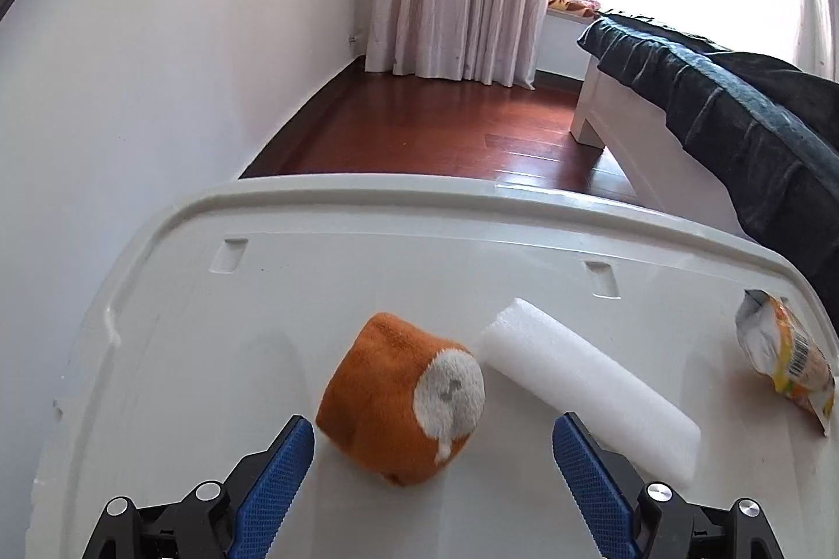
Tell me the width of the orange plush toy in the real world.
roughly 5.0 centimeters
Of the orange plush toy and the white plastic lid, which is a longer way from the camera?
the white plastic lid
